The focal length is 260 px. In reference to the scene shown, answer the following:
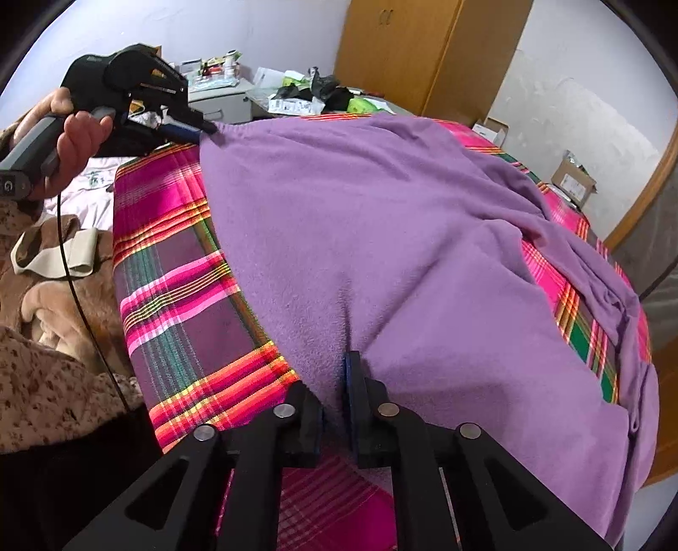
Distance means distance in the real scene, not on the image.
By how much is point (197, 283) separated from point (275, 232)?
0.060 meters

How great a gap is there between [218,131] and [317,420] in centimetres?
29.0

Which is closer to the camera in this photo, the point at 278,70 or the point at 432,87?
the point at 432,87

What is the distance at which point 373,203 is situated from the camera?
20.3cm

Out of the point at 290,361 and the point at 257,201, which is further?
the point at 257,201

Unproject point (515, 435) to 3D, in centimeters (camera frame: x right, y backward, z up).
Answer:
(10.7, -11.3, -8.7)

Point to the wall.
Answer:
(572, 106)

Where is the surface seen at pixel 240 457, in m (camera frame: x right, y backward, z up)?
(-0.025, -0.055, -0.043)

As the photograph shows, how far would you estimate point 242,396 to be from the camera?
11.3cm

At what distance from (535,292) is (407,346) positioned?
0.133 m

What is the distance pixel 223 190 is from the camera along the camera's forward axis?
0.575 feet

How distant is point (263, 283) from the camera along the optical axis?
14.1 cm

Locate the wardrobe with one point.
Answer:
(423, 51)

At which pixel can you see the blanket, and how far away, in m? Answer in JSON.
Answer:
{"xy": [311, 240], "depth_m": 0.167}

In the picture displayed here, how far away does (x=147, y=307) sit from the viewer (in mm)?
127

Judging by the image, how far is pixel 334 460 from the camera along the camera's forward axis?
0.103 metres

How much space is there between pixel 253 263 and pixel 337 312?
5.6cm

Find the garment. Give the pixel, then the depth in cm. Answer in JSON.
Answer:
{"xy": [382, 237], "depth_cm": 18.0}

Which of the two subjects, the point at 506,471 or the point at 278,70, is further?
the point at 278,70

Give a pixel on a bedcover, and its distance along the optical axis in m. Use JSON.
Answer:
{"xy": [282, 261], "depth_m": 0.151}

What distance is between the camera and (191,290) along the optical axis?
0.139m

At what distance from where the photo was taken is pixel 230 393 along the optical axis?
11.3cm
